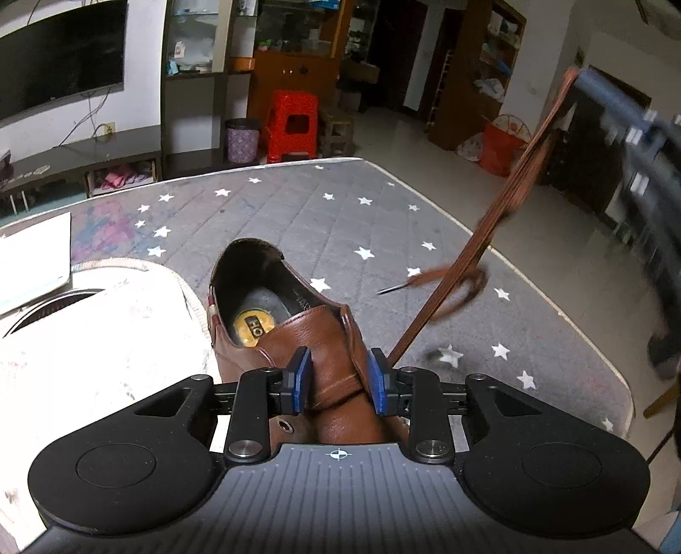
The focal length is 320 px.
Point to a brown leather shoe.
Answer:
(273, 315)

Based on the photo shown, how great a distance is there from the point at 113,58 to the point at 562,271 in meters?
3.347

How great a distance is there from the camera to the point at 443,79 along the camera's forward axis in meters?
3.192

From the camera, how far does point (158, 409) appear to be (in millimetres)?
72

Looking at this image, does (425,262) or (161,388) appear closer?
(161,388)

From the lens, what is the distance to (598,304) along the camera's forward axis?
165.2cm

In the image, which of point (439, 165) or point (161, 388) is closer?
point (161, 388)

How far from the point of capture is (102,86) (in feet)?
4.299

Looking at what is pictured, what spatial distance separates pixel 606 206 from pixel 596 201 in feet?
0.483

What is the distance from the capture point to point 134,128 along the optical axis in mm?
1643

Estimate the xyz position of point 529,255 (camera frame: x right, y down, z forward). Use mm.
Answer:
(1311, -161, 1888)

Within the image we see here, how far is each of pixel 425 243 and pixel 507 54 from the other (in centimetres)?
380.3

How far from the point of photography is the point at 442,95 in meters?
2.986

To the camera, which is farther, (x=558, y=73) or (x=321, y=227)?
(x=558, y=73)

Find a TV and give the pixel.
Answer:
(60, 56)

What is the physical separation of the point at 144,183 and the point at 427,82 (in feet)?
12.766

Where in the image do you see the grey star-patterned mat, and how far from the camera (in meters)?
(298, 213), 0.428 meters

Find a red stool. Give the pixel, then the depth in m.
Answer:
(294, 124), 1.958 m

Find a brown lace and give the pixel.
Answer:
[481, 226]

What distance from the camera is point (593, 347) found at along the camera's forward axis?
1.060ft

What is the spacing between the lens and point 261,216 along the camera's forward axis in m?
0.408

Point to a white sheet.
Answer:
[34, 264]

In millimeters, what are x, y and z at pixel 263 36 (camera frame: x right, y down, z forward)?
(-532, -1732, 1730)
